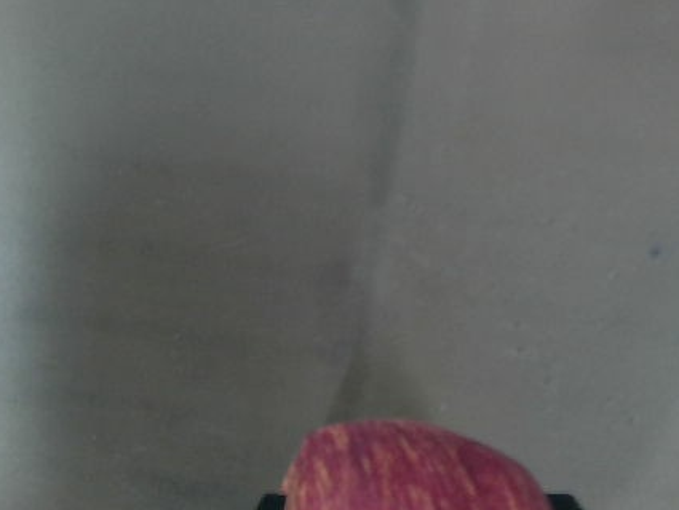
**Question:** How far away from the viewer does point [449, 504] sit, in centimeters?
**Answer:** 11.4 centimeters

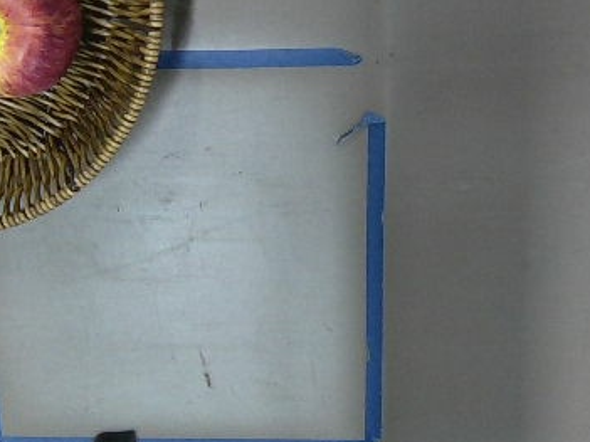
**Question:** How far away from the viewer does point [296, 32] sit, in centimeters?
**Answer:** 42.1 centimeters

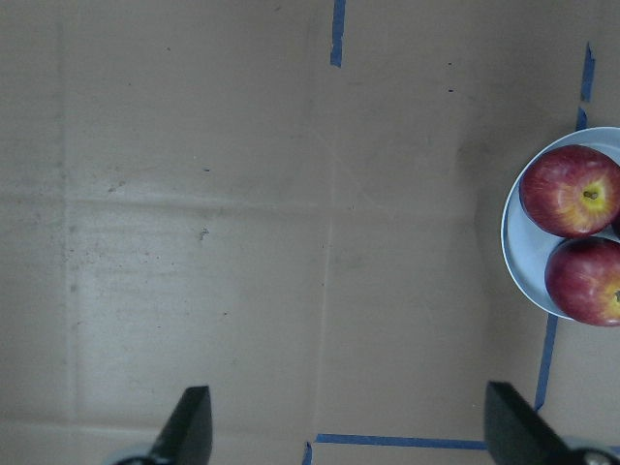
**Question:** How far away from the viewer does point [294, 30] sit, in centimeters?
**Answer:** 40.7 centimeters

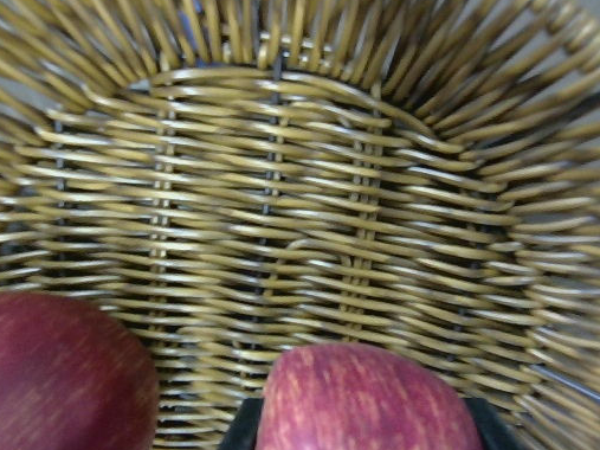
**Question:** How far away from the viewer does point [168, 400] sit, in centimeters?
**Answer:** 18.9 centimeters

